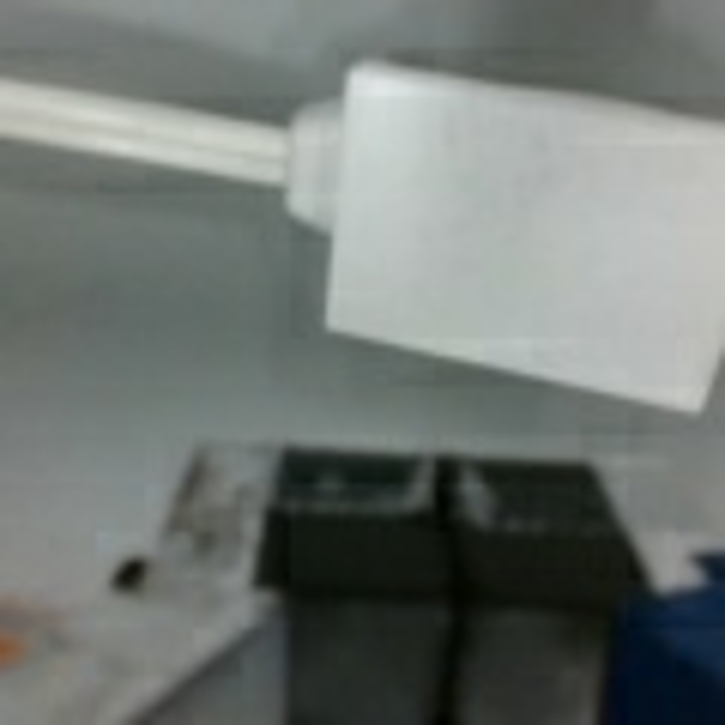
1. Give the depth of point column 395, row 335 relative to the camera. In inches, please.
4.1 in
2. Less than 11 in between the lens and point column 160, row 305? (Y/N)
Y
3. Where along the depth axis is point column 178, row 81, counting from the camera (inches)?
4.5 in
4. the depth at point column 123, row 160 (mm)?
122 mm
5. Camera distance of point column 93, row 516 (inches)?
5.9 in
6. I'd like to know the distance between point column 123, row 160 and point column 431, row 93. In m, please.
0.049 m
